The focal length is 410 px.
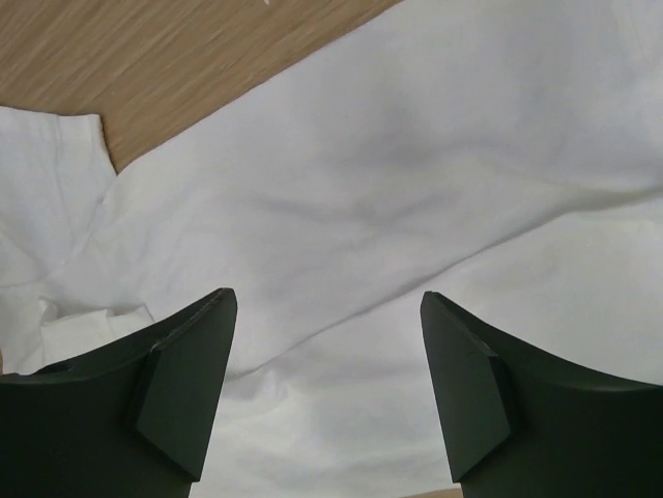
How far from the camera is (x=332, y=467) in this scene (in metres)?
0.335

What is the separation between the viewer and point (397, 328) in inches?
11.35

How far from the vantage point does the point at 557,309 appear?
25.0 centimetres

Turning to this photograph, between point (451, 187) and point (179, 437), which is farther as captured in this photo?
point (451, 187)

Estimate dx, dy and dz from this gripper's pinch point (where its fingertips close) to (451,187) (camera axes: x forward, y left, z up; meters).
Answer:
(0.106, -0.077, 0.057)

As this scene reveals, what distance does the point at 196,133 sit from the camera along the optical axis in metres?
0.311

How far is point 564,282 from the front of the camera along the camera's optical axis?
24.5 centimetres

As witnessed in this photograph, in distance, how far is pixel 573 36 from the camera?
21.8 centimetres

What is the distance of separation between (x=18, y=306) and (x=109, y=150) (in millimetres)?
225

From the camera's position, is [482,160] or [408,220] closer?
[482,160]

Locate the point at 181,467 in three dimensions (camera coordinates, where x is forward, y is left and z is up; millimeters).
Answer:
(98, 37, -53)

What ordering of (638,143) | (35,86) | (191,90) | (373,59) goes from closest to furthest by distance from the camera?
(638,143) < (373,59) < (191,90) < (35,86)

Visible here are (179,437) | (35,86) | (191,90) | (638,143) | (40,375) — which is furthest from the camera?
(35,86)

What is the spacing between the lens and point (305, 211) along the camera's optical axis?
293 mm

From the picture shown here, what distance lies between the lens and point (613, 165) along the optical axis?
0.735 ft

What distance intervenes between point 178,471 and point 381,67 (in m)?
0.240

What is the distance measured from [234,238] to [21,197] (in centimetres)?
24.3

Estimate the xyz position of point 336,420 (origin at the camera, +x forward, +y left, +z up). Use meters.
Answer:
(0.323, -0.002, -0.137)

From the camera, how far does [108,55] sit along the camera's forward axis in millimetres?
324

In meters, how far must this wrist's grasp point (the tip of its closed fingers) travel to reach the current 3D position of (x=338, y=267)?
0.145

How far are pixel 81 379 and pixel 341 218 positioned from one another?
0.232 meters

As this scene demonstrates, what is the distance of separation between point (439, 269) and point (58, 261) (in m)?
0.363

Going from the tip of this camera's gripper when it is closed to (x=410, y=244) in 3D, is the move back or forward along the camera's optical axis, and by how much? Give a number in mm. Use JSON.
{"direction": "forward", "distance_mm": 123}

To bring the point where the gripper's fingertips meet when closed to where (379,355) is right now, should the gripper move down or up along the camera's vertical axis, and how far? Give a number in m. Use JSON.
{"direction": "down", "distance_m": 0.060}

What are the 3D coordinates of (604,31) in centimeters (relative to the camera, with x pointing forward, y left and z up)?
(21.3, -14.4, 11.5)

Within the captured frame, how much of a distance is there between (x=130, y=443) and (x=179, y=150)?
283 mm
